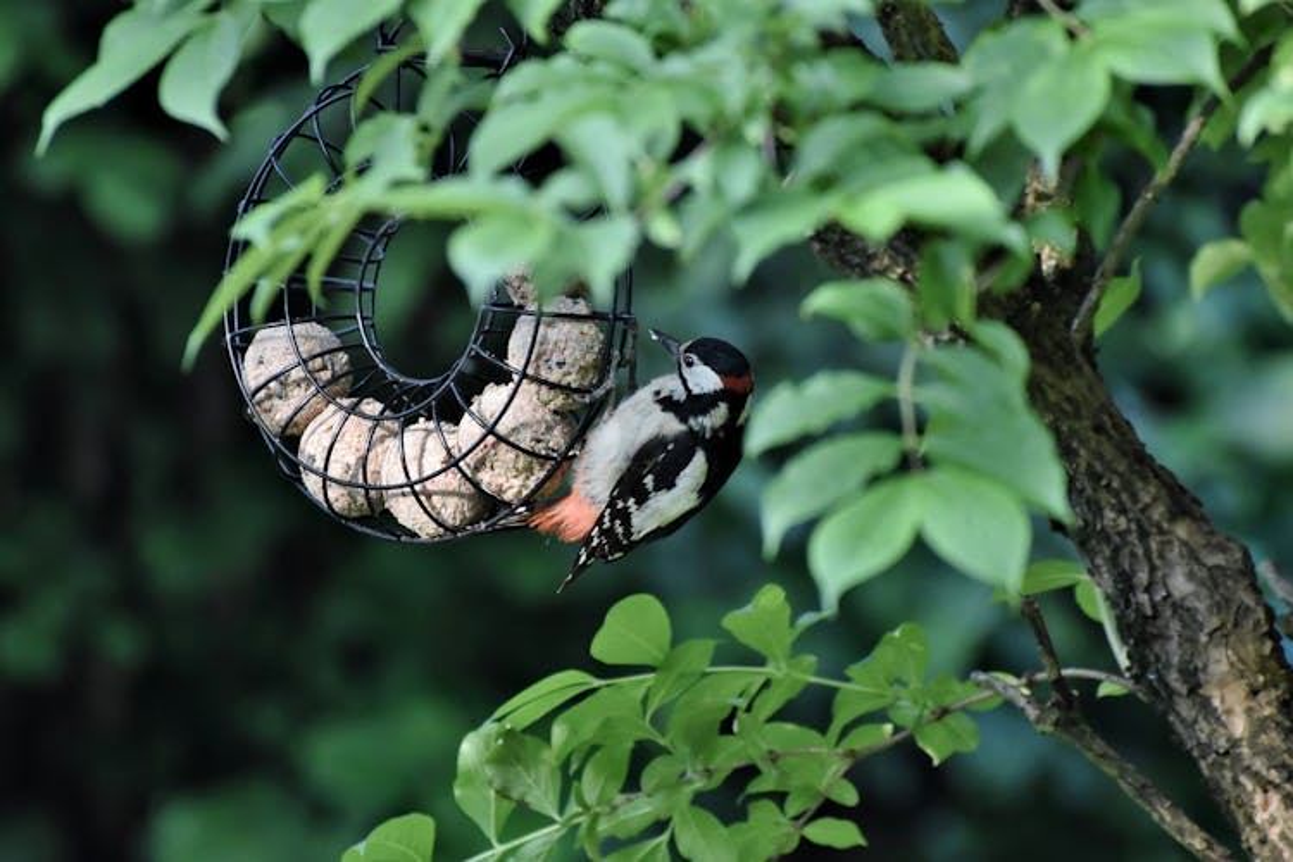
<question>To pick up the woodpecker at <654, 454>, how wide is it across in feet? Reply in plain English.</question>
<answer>The estimated width of the woodpecker at <654, 454> is 0.3 ft.</answer>
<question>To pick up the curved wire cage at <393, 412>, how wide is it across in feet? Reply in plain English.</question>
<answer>The estimated width of the curved wire cage at <393, 412> is 0.9 ft.</answer>
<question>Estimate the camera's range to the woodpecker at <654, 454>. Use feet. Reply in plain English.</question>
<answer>The woodpecker at <654, 454> lies at roughly 6.1 ft from the camera.</answer>
